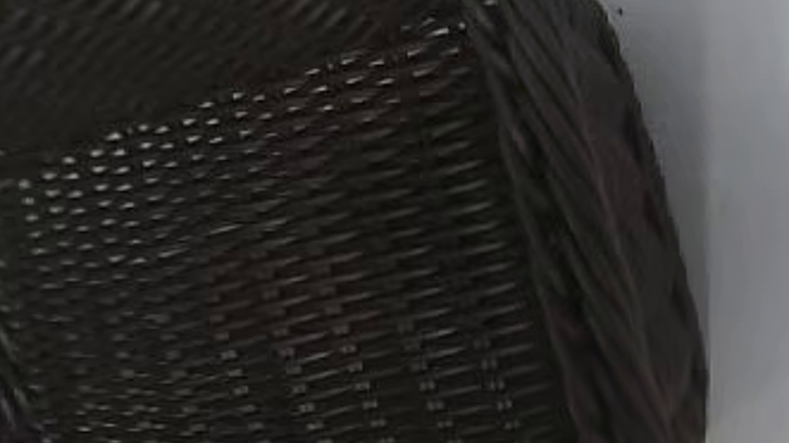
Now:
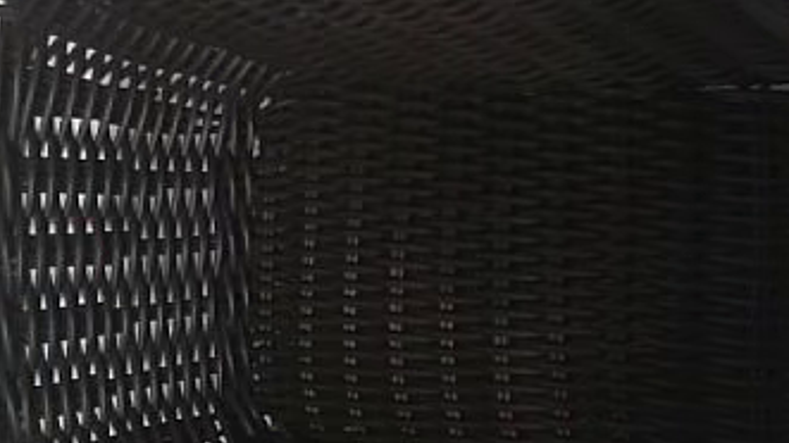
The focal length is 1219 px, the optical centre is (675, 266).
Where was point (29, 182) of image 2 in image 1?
out of view
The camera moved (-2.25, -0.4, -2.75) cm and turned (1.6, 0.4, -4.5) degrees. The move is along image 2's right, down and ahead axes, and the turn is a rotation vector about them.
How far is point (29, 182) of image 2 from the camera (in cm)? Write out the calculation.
Match in image 1: out of view, so can't triangulate
Depth by eye ≈ 36.5 cm
